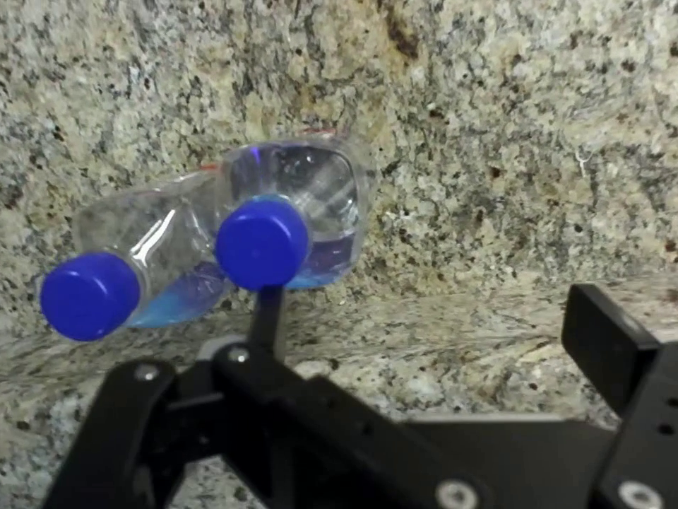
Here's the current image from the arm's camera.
<question>Give the depth of the point at [306, 346] relative to the camera.
a: 12 in
b: 6 in
c: 3 in</question>
<answer>a: 12 in</answer>
<question>Give me the depth of the point at [510, 361].
a: 10 in
b: 16 in</question>
<answer>a: 10 in</answer>
<question>depth from camera for the point at [49, 317]
a: 7 in
b: 15 in
c: 62 in
d: 30 in</question>
<answer>a: 7 in</answer>
<question>What distance is the point at [587, 235] from the camera at?
a: 21 in
b: 34 in
c: 13 in</question>
<answer>c: 13 in</answer>
